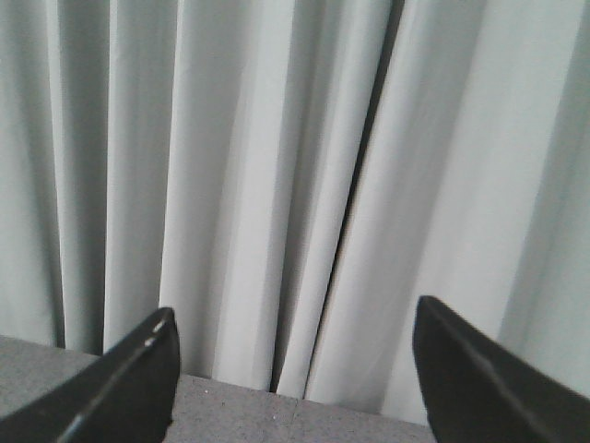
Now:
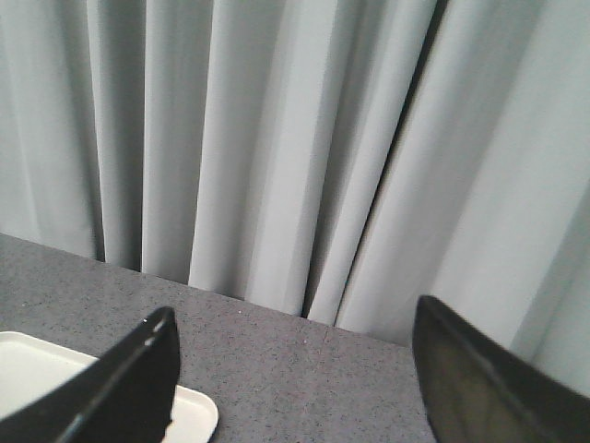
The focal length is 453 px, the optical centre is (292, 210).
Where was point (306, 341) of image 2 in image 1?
[275, 416]
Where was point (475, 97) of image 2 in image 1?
[415, 169]
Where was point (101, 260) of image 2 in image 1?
[62, 347]
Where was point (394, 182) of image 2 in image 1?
[350, 249]
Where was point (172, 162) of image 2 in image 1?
[136, 242]
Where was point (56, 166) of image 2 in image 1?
[17, 252]
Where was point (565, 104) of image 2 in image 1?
[494, 173]
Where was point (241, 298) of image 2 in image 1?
[208, 377]
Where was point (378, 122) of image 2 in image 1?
[330, 195]
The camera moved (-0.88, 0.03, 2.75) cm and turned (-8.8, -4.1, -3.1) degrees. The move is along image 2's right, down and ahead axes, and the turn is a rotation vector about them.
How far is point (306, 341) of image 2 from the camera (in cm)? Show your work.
Same point in image 1: (275, 416)
Lens distortion: small
With the camera's turn undone = (275, 416) rotated by (8.8, 4.1, 3.1) degrees = (299, 337)
Disparity in x = 299 - 306 = -7 px, too small to triangulate
Estimated depth: about 63.9 cm
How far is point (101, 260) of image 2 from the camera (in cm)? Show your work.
Same point in image 1: (62, 347)
Lens distortion: small
With the camera's turn undone = (62, 347) rotated by (8.8, 4.1, 3.1) degrees = (103, 260)
Disparity in x = 103 - 101 = 2 px, too small to triangulate
Estimated depth: about 76.1 cm
